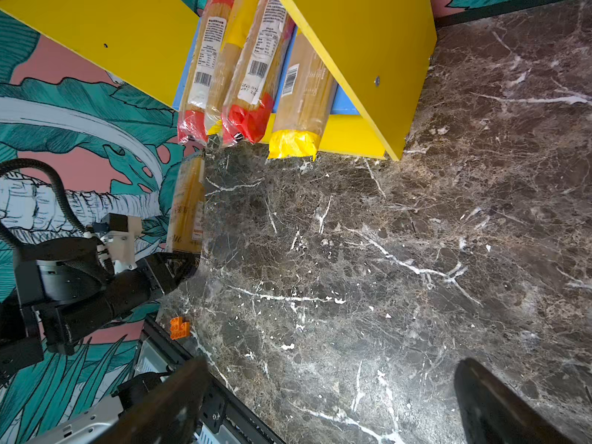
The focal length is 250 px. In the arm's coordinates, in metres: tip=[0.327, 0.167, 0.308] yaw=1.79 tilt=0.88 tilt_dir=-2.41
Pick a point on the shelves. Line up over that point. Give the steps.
Shelves: pixel (362, 50)
Going straight down, the gripper lands at: (441, 322)
Error right in the image ≈ -0.022 m
Error up in the image ≈ 0.256 m
Image right, in the arm's axes = (cos(yaw), sin(yaw)) = (cos(1.79), sin(1.79)) = (-0.217, 0.976)
Image up, in the arm's axes = (-sin(yaw), cos(yaw)) = (-0.976, -0.217)
Move = error right · image right + error up · image up = -0.022 · (-0.217, 0.976) + 0.256 · (-0.976, -0.217) = (-0.245, -0.077) m
Goal = tip + move = (0.327, 0.167) + (-0.245, -0.077) = (0.082, 0.090) m
Distance to move = √((-0.245)² + (-0.077)²) = 0.257 m
Lined up before moving (within 0.02 m)? 0.257 ≥ 0.02, so no
